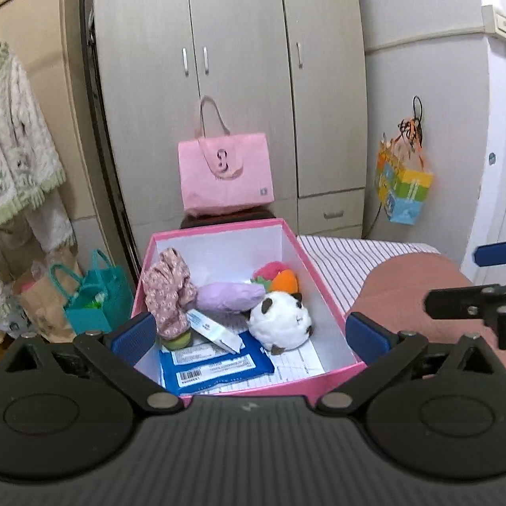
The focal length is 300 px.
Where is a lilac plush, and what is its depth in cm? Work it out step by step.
Location: (228, 296)
Edges: (229, 282), (229, 312)
Apparent size = 312 − 282 = 30 px
Real size ≈ 3.7 cm
Depth = focal length × real size / apparent size = 300 × 3.7 / 30 = 37.0 cm
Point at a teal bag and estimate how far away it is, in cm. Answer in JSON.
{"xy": [101, 298], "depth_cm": 101.5}
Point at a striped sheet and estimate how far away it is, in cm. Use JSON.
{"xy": [347, 258], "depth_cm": 53.9}
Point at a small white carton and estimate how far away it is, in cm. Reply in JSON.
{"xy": [212, 331], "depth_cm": 32.3}
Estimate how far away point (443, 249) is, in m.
0.81
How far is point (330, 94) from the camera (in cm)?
104.2
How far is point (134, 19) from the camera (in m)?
0.76
